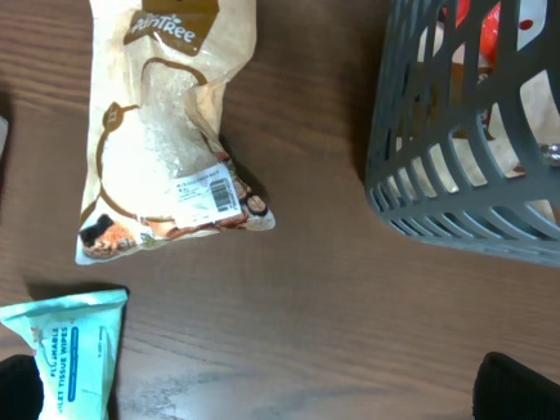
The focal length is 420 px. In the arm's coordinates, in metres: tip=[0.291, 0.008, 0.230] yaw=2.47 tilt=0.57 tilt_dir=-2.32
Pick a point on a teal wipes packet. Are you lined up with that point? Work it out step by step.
Teal wipes packet: pixel (68, 326)
Going straight down, the gripper lands at: (221, 306)
Error right in the image: about -0.108 m
Error up in the image: about -0.012 m
Image right, in the arm's axes = (cos(yaw), sin(yaw)) = (cos(2.47), sin(2.47)) = (-0.783, 0.622)
Image up, in the arm's axes = (-sin(yaw), cos(yaw)) = (-0.622, -0.783)
Move = error right * image right + error up * image up = -0.108 * (-0.783, 0.622) + (-0.012) * (-0.622, -0.783) = (0.092, -0.058) m
Target = tip + move = (0.291, 0.008) + (0.092, -0.058) = (0.383, -0.050) m
Distance to move = sqrt(0.092^2 + (-0.058)^2) = 0.109 m
Lined up (within 0.02 m)? 0.109 >= 0.02, so no
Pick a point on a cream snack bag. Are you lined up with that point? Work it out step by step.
Cream snack bag: pixel (168, 193)
Going straight down, the gripper lands at: (221, 306)
Error right in the image: about -0.042 m
Error up in the image: about 0.085 m
Image right, in the arm's axes = (cos(yaw), sin(yaw)) = (cos(2.47), sin(2.47)) = (-0.783, 0.622)
Image up, in the arm's axes = (-sin(yaw), cos(yaw)) = (-0.622, -0.783)
Move = error right * image right + error up * image up = -0.042 * (-0.783, 0.622) + 0.085 * (-0.622, -0.783) = (-0.020, -0.093) m
Target = tip + move = (0.291, 0.008) + (-0.020, -0.093) = (0.271, -0.085) m
Distance to move = sqrt((-0.020)^2 + (-0.093)^2) = 0.095 m
Lined up (within 0.02 m)? 0.095 >= 0.02, so no
